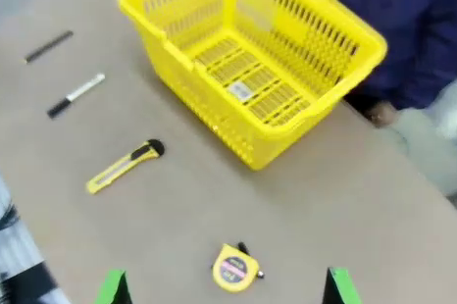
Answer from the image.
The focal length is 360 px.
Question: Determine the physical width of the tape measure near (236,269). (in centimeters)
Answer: 6.0 centimetres

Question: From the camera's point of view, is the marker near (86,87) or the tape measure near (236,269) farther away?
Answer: The marker

